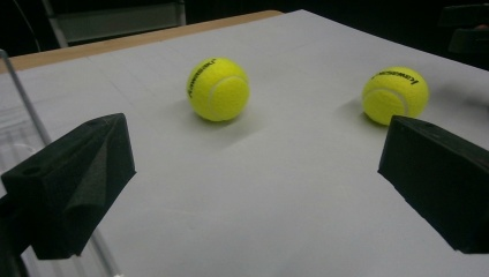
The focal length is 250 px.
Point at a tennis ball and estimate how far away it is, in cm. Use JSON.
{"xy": [218, 89], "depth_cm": 24.1}
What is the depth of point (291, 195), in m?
0.213
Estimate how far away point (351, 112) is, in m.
0.315
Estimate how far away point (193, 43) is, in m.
0.441
